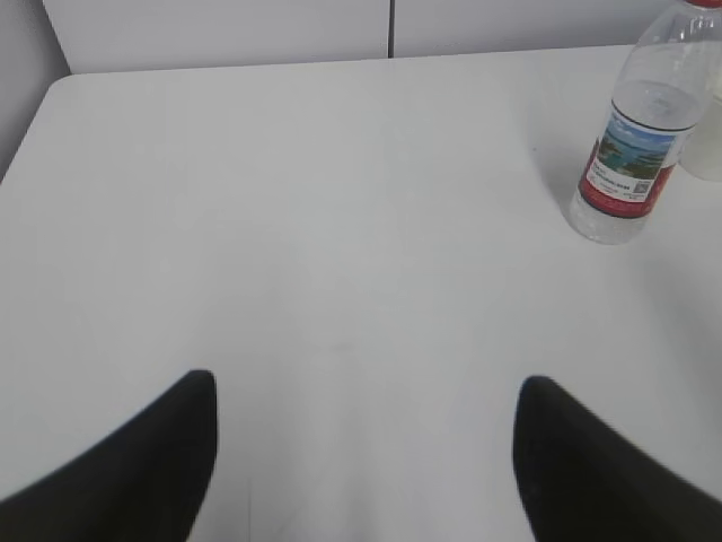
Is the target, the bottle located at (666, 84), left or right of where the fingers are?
right

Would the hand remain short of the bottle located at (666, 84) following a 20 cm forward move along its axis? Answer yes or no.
yes

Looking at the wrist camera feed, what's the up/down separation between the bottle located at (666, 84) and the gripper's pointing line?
4.4 cm up

